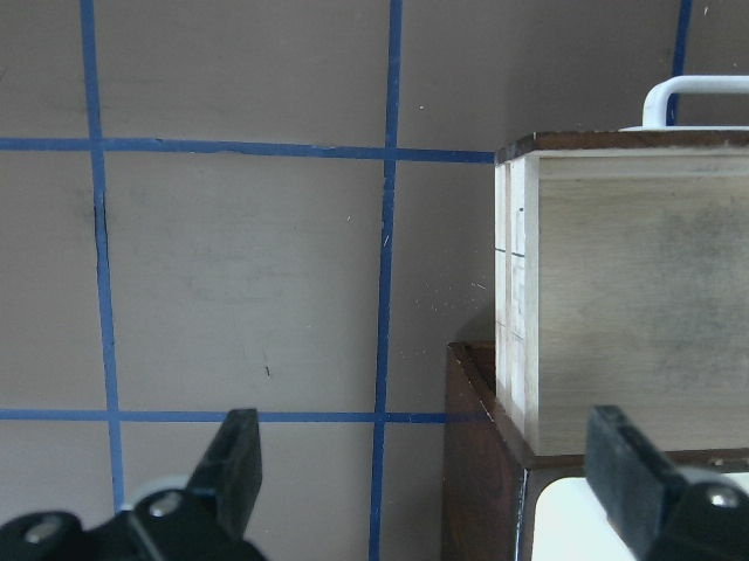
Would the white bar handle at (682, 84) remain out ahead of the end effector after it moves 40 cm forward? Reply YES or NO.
NO
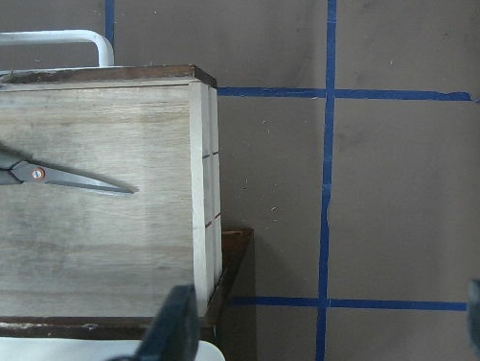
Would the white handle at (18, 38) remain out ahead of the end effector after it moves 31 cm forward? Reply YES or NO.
NO
